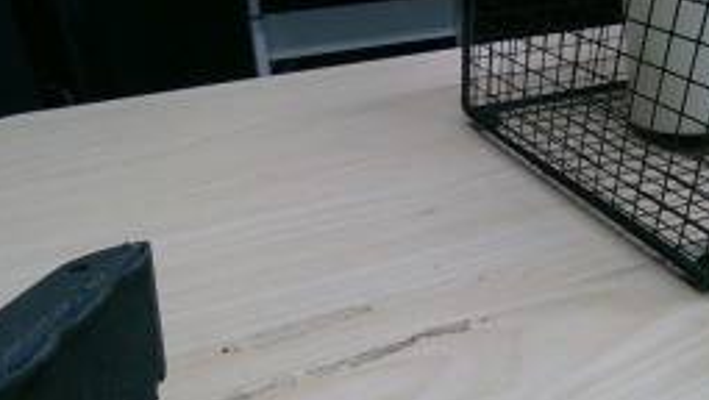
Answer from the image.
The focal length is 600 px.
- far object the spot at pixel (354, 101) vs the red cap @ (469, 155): Not in view.
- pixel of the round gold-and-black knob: Round gold-and-black knob not found.
- pixel of the basket: (588, 151)
